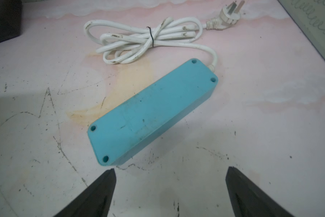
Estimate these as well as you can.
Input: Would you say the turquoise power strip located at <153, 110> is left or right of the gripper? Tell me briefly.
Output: Left.
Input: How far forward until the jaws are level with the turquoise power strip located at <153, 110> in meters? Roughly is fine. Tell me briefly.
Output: Looks like 0.06 meters.
